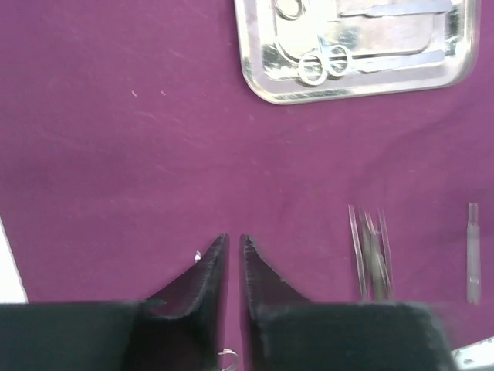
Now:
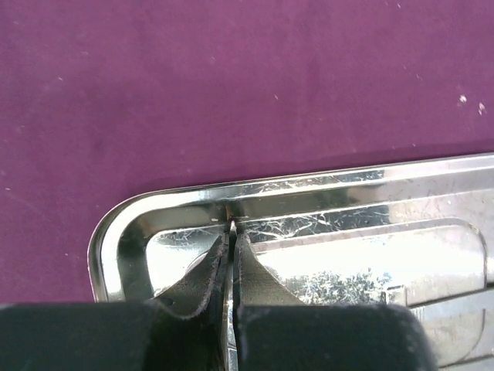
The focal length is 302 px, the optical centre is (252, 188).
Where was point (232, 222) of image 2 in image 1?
out of view
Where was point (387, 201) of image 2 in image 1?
out of view
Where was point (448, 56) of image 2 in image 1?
out of view
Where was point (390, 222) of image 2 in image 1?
out of view
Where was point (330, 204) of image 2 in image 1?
out of view
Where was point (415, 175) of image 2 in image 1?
out of view
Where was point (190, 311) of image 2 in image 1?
on the gripper
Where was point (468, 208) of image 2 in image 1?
out of view
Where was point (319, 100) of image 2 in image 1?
out of view
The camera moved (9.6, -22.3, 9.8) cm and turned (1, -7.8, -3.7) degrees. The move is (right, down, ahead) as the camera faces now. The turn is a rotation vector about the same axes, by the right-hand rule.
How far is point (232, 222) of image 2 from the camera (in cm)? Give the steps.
Same point in image 1: out of view, so can't triangulate
Depth ≈ 14.7 cm
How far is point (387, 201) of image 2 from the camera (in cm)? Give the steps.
Same point in image 1: out of view, so can't triangulate
Depth ≈ 15.5 cm
